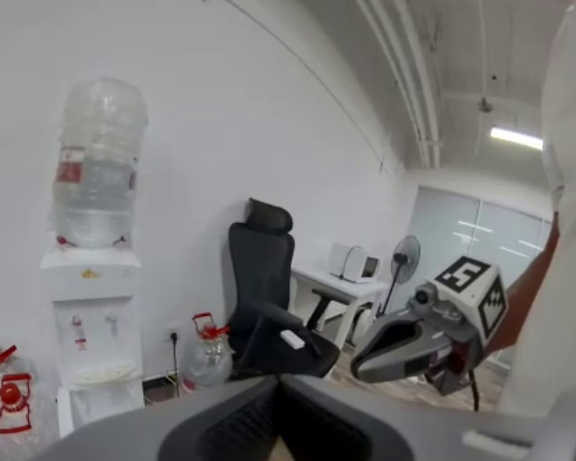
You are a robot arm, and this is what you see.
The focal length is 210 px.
> Find the dispenser. Give the pixel, then the depth in cm. Don't guess: give "unknown" if it isn't shown.
(93, 327), 45 centimetres
